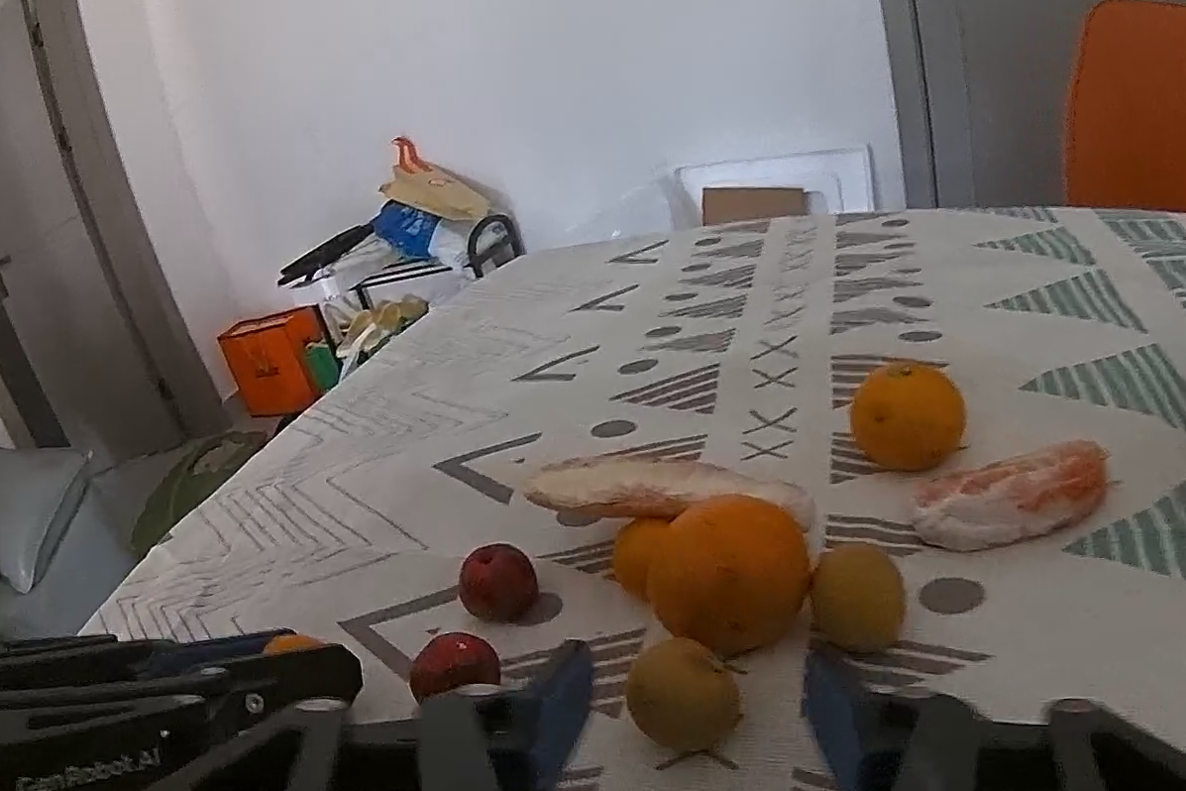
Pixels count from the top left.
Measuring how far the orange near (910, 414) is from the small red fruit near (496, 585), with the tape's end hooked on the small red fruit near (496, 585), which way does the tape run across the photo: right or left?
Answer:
right
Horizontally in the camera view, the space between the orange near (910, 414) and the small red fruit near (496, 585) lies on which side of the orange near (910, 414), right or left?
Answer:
left
